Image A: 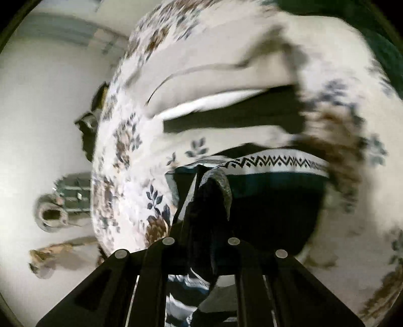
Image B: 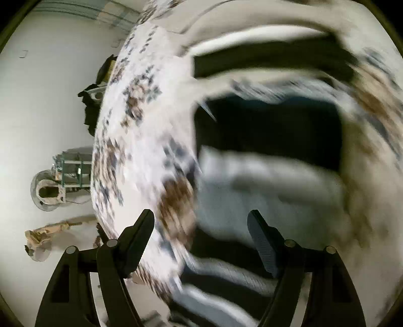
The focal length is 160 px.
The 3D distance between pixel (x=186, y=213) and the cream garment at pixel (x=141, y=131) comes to 251 millimetres.
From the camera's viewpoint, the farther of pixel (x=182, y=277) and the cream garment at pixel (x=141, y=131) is the cream garment at pixel (x=141, y=131).
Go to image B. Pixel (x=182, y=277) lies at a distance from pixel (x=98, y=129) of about 749 millimetres.
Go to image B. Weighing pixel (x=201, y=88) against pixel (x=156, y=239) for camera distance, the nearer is pixel (x=201, y=88).
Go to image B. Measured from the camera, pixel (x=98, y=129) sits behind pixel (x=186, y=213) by 358 millimetres.
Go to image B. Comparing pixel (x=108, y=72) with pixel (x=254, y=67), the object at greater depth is pixel (x=108, y=72).
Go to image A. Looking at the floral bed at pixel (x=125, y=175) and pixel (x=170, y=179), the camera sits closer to pixel (x=170, y=179).
